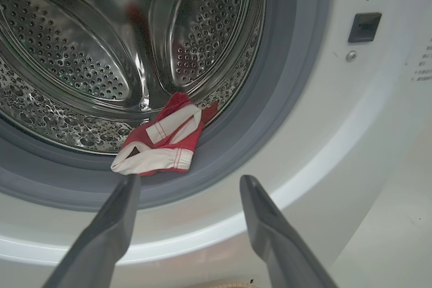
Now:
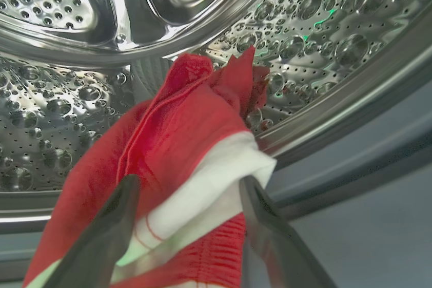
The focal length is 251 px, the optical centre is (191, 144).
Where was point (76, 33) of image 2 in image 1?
[117, 101]
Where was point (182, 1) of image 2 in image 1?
[180, 83]
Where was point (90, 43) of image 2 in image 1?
[125, 107]
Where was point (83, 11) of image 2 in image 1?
[123, 89]
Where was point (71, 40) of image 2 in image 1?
[113, 105]
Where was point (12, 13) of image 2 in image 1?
[84, 92]
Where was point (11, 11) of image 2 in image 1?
[84, 91]
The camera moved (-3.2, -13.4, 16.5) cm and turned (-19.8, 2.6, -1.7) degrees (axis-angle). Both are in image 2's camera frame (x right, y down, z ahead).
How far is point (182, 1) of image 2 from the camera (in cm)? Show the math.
In image 1: (180, 83)
Lens distortion: too large to triangulate
Estimated depth ~ 31.0 cm
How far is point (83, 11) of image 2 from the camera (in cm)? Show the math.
In image 1: (123, 89)
Lens distortion: too large to triangulate
Estimated depth ~ 29.8 cm
